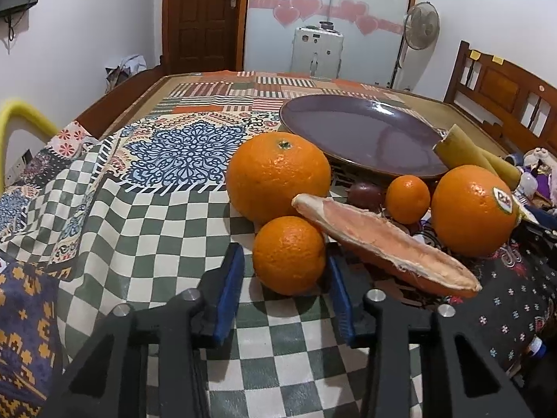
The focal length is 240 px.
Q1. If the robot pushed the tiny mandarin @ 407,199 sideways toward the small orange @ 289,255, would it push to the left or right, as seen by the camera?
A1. left

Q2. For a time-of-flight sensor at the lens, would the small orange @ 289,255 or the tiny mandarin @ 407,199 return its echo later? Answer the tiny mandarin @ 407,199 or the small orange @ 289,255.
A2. the tiny mandarin

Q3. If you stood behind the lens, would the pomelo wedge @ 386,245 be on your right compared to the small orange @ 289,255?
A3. yes

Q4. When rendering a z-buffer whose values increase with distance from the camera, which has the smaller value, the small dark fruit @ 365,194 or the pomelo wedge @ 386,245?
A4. the pomelo wedge

